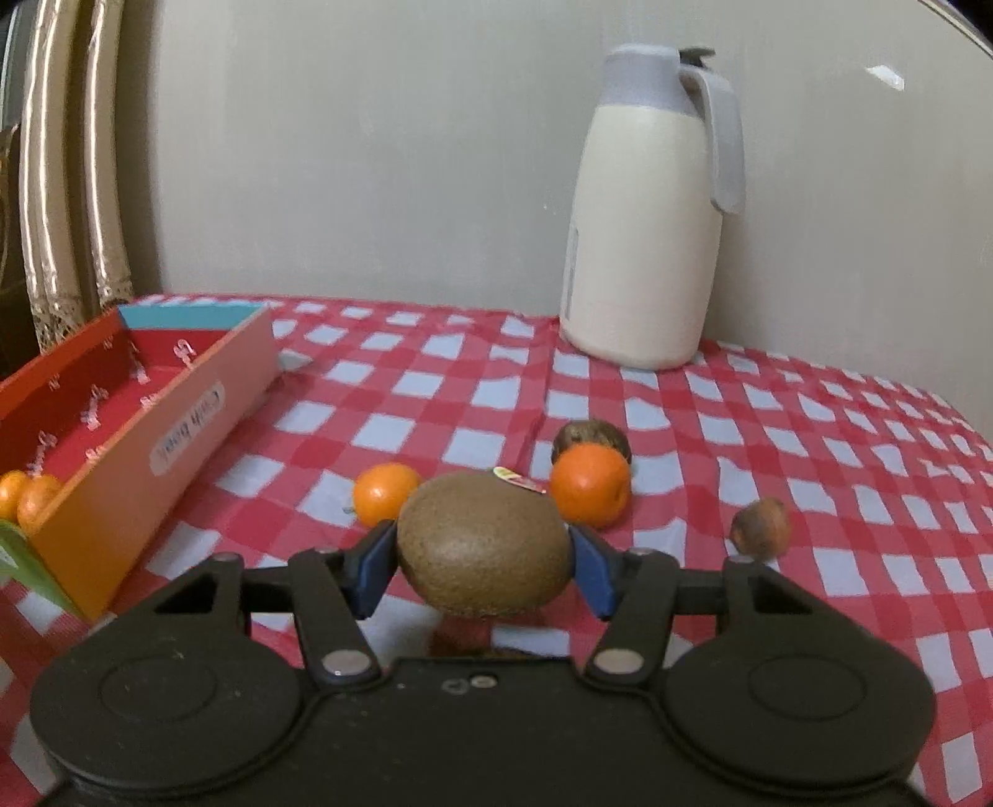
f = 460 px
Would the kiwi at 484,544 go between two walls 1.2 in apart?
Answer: no
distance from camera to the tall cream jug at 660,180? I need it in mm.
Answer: 283 mm
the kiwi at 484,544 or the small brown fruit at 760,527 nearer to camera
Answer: the kiwi
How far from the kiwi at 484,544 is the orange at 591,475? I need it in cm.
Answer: 9.7 cm
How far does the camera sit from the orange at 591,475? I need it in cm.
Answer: 19.9 cm
